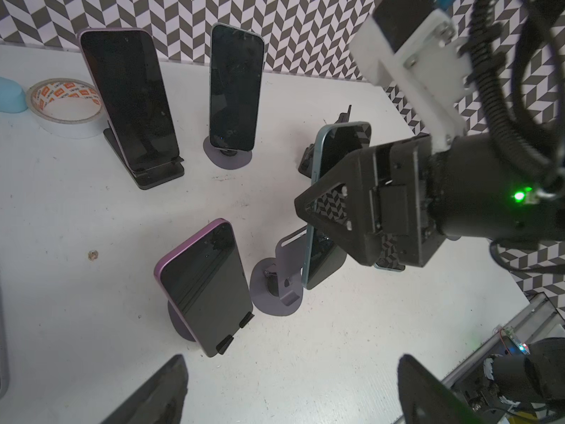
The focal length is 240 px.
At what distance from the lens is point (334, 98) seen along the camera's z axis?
67.7 cm

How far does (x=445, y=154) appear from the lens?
0.449 feet

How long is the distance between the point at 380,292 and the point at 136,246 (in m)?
0.385

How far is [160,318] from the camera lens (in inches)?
11.14

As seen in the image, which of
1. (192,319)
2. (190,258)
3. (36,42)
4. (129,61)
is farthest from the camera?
(36,42)

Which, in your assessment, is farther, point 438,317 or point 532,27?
point 438,317

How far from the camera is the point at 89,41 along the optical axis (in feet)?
0.808

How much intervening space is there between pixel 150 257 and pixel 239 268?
145 mm

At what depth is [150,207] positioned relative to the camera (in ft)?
1.150

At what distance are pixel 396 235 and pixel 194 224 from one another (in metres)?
0.298

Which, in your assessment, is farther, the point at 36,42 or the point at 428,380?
the point at 36,42

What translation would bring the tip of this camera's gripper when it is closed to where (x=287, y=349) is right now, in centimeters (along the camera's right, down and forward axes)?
(0.7, 11.7, 22.1)

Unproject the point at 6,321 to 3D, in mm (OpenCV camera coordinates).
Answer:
(-282, 105, 241)

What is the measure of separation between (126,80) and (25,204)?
7.62 inches

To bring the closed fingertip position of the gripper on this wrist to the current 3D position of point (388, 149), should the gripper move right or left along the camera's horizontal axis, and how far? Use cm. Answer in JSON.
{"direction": "right", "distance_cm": 6.0}

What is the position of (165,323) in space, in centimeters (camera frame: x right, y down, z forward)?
(-14.2, 12.8, 28.2)

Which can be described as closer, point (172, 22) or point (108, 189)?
point (108, 189)

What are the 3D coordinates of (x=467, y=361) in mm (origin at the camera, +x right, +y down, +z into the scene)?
(321, 244, 390)

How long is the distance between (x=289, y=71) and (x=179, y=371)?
72.1 cm

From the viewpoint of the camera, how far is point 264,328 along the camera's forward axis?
1.033 ft

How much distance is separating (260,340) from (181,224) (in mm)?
190

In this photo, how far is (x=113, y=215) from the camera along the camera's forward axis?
0.328m

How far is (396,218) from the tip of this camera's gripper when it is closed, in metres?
0.095

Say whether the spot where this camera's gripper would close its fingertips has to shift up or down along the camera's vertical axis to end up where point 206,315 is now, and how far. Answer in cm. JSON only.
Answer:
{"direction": "down", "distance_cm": 3.8}

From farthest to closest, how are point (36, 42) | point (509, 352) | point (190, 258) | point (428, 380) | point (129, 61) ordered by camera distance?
point (36, 42), point (509, 352), point (129, 61), point (190, 258), point (428, 380)

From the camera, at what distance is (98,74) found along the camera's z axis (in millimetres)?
265

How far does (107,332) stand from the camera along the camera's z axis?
261mm
